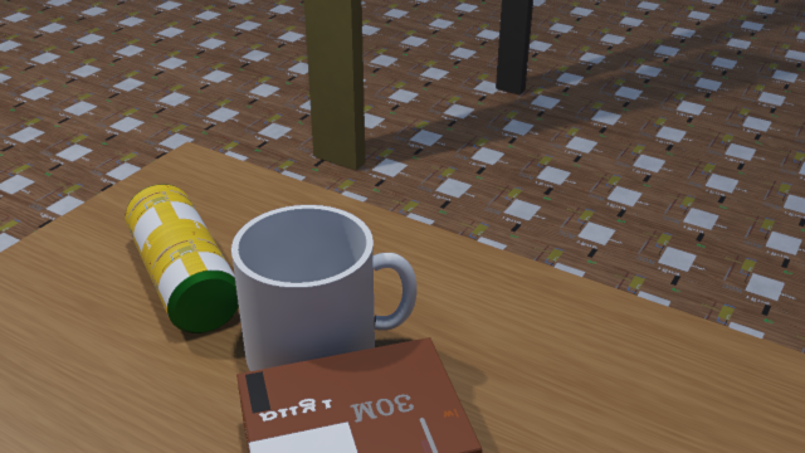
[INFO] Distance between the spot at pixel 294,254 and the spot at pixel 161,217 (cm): 11
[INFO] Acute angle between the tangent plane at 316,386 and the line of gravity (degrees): 90
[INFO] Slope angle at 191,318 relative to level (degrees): 90
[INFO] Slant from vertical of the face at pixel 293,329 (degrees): 0
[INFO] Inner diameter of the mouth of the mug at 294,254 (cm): 8
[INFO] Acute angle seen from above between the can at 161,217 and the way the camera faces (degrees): 28
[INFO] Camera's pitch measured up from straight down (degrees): 56
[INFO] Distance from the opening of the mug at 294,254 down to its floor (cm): 9
